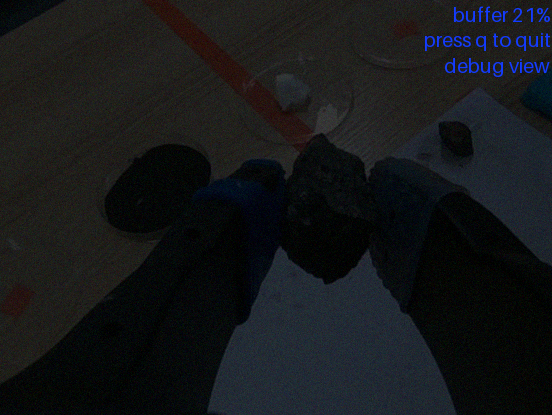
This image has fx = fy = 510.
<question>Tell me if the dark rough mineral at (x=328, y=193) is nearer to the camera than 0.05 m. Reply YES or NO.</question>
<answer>NO</answer>
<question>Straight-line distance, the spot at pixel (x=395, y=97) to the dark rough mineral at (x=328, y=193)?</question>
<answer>0.295 m</answer>
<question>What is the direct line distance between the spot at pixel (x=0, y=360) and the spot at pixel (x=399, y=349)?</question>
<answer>0.255 m</answer>
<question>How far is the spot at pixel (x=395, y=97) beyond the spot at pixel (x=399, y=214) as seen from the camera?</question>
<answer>0.274 m</answer>
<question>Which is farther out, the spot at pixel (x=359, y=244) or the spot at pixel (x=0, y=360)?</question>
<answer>the spot at pixel (x=0, y=360)</answer>
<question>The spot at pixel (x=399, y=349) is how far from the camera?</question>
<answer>0.294 m</answer>
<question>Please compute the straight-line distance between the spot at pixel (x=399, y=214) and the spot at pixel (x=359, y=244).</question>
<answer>0.016 m</answer>
